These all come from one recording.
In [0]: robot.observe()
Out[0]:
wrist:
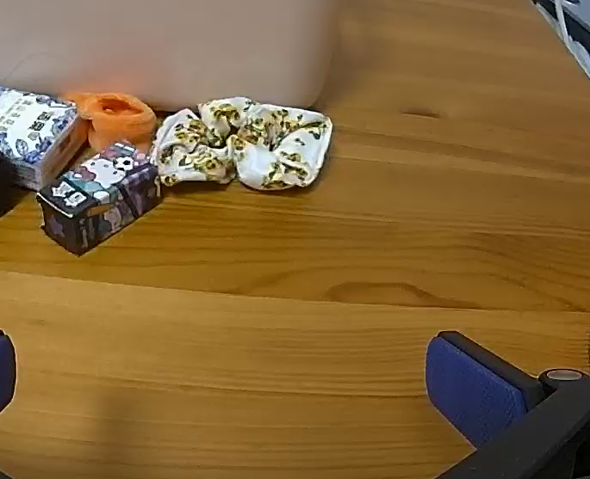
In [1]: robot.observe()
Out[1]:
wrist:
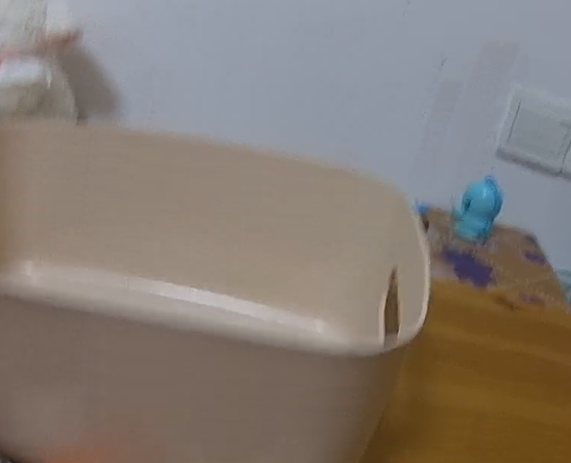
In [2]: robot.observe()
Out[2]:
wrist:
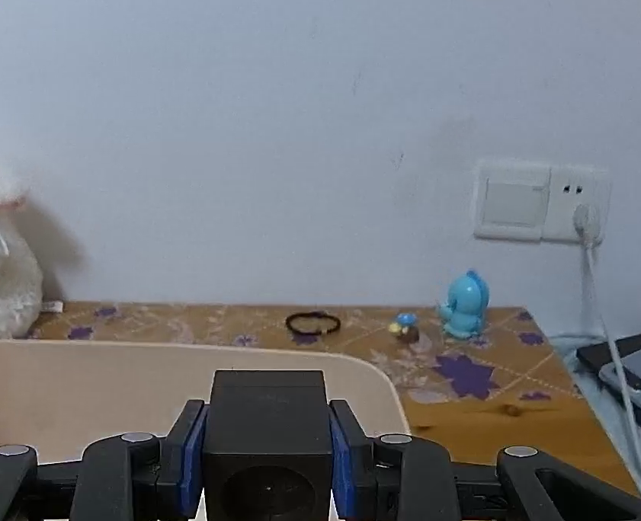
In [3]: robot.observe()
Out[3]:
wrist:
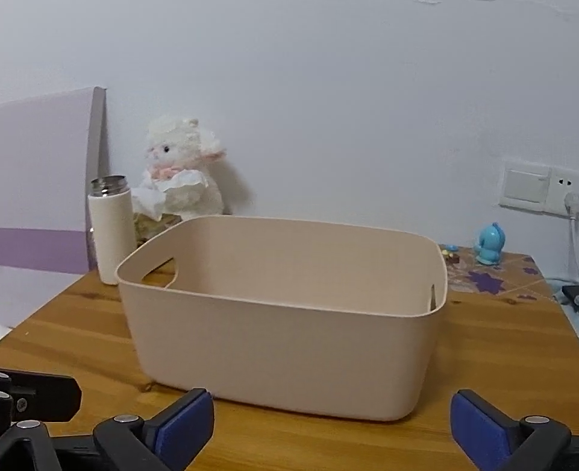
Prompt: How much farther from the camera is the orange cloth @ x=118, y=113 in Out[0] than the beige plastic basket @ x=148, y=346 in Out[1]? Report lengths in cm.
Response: 12.4

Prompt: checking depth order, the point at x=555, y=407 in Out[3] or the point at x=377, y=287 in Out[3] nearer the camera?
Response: point at x=555, y=407 in Out[3]

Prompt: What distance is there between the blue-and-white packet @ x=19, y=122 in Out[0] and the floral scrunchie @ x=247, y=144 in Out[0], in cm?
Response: 11.0

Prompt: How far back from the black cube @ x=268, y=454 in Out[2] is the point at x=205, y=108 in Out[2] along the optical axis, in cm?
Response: 47.4

